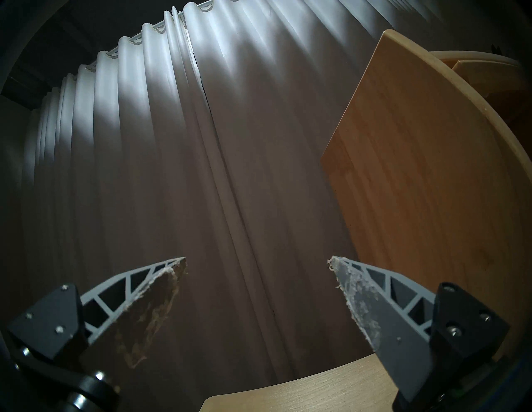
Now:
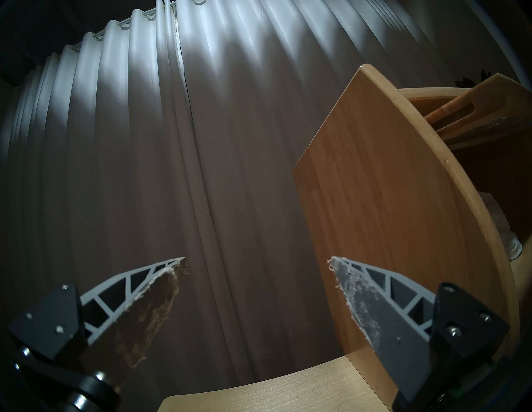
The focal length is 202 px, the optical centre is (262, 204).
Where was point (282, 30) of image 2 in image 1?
[292, 25]
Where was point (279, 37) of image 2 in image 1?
[289, 32]
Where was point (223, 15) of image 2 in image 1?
[232, 18]
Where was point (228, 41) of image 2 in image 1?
[240, 43]
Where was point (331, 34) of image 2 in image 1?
[341, 23]
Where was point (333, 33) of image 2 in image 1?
[343, 21]
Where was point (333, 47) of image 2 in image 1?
[345, 35]
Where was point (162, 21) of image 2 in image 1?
[173, 32]
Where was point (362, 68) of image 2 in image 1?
[385, 34]
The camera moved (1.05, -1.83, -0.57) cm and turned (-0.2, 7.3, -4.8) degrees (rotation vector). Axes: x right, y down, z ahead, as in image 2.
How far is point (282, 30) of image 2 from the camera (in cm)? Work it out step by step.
In image 1: (292, 25)
Lens distortion: too large to triangulate
Estimated depth ≈ 119.1 cm
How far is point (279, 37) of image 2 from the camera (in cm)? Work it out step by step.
In image 1: (289, 32)
Lens distortion: too large to triangulate
Estimated depth ≈ 115.7 cm
